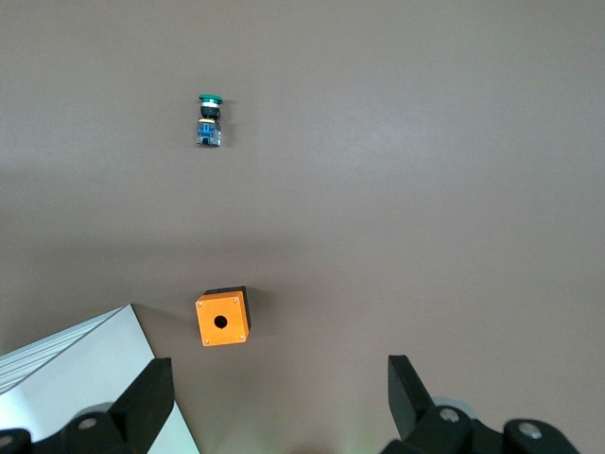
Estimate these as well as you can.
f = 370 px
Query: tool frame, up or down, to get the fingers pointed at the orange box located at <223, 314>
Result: It's down.
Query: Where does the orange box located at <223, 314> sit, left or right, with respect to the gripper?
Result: Hmm, left.
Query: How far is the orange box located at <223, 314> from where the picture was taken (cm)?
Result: Its depth is about 59 centimeters.
